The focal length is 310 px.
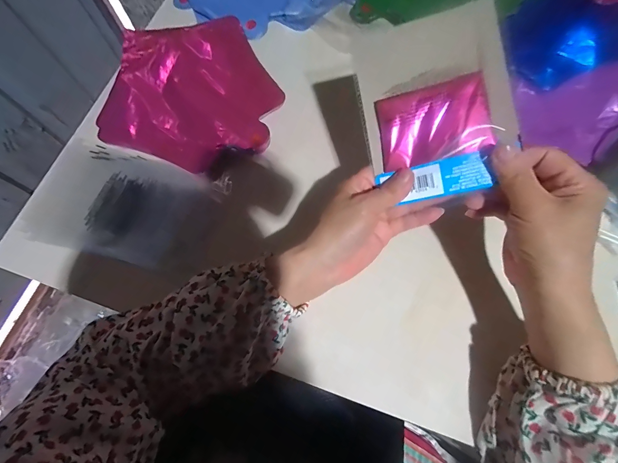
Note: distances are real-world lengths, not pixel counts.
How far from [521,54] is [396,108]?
0.980 ft

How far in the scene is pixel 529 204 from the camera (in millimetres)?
229

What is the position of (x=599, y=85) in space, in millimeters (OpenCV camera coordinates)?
(371, -186, 409)

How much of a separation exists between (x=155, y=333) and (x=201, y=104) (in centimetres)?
29.0

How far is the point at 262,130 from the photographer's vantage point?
386mm

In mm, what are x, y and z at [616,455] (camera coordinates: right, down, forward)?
(199, 145, 201)

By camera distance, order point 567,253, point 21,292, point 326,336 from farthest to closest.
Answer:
point 21,292 → point 326,336 → point 567,253

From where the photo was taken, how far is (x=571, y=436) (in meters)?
0.221

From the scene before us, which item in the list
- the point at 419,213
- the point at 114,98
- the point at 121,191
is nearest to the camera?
the point at 419,213

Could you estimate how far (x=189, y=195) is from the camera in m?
0.378

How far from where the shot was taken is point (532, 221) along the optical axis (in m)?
0.225

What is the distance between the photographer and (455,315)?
31.7 cm

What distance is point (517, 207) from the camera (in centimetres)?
23.4

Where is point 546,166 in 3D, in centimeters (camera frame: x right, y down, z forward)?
(18.2, -4.9, 24.3)

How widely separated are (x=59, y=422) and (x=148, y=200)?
0.775 ft

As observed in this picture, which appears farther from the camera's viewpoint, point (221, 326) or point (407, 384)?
point (407, 384)

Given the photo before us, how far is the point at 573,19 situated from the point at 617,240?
324mm

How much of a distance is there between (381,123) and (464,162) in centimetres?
7.6

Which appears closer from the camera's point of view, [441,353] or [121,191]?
[441,353]

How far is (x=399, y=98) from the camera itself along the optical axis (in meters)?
0.268

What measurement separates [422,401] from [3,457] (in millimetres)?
320

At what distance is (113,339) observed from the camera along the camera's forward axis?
0.253m

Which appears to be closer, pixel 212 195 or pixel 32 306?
pixel 212 195
